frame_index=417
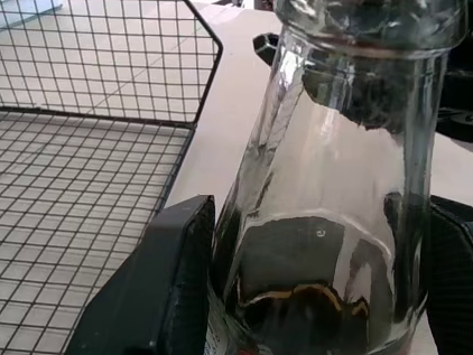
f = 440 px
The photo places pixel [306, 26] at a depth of 7.1 centimeters.
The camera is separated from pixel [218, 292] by 8.9 centimeters.
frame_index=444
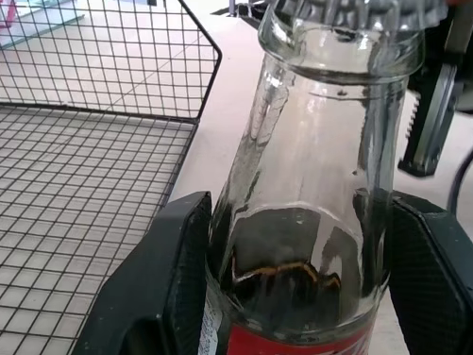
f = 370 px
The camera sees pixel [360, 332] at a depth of 8.5 centimeters.
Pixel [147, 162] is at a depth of 31.2 centimeters.
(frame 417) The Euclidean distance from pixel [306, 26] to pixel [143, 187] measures 24.4 centimeters.
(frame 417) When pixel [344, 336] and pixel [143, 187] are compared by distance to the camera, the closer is pixel [344, 336].
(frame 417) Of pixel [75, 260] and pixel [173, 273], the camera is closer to pixel [173, 273].
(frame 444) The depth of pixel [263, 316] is 8.2 centimeters.
